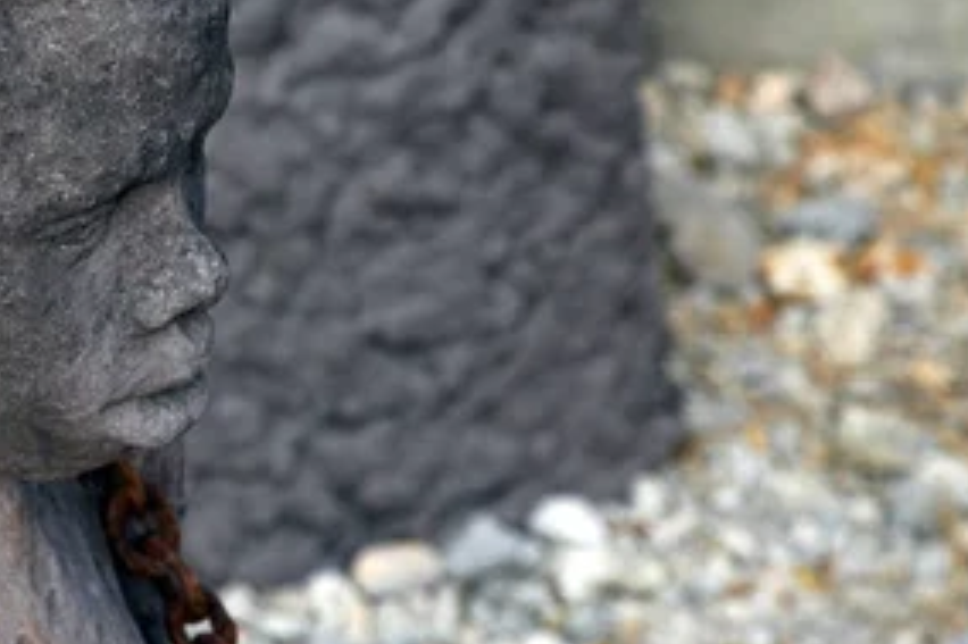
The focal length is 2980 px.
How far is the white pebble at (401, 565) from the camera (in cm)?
435.5
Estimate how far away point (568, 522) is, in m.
4.449
